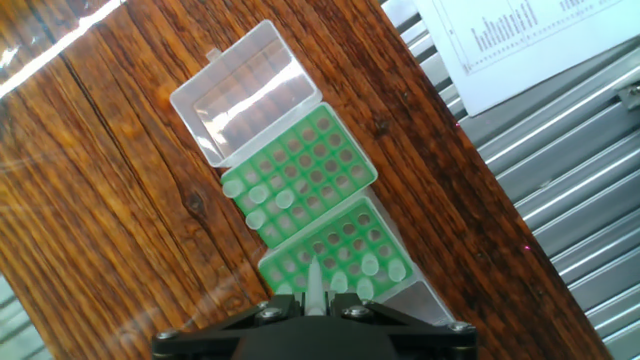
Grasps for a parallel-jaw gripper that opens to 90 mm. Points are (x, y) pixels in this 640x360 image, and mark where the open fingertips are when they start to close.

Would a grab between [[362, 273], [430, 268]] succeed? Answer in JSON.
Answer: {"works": true}

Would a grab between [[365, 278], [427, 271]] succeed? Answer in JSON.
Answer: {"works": true}

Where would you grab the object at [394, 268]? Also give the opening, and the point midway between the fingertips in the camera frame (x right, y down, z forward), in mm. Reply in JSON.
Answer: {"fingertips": [[374, 273], [416, 265]], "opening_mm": 38, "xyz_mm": [65, 85, 408]}

